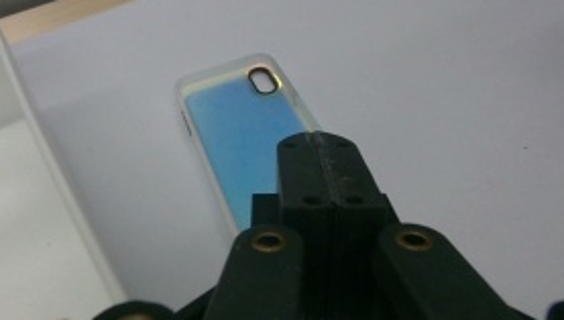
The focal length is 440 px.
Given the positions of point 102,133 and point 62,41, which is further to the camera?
point 62,41

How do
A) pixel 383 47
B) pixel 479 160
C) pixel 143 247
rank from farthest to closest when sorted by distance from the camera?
pixel 383 47, pixel 479 160, pixel 143 247

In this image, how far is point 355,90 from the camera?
323 mm

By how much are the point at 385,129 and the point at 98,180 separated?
183 mm

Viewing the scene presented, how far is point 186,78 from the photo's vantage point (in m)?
0.331

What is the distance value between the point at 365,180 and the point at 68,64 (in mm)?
330

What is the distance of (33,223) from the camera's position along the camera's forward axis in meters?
0.241

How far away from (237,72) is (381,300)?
284mm

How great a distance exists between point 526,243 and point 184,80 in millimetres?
245

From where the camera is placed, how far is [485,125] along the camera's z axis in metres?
0.297

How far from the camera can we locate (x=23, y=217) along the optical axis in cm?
24.4

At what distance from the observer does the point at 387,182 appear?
0.261 metres

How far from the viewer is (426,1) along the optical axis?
422 mm

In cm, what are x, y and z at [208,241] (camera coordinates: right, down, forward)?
(-3.8, 4.2, 23.1)

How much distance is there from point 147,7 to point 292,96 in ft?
0.637

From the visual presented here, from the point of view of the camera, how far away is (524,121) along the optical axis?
0.299 m

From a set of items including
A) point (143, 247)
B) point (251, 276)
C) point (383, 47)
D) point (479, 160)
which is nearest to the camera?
point (251, 276)

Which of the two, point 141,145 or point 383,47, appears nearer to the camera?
point 141,145

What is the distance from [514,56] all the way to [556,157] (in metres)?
0.118

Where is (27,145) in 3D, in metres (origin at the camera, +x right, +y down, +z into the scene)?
(-0.165, -0.009, 0.282)

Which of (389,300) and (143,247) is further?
(143,247)

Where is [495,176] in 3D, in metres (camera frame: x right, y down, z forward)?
(0.127, 0.010, 0.264)

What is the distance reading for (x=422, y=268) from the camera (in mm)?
64
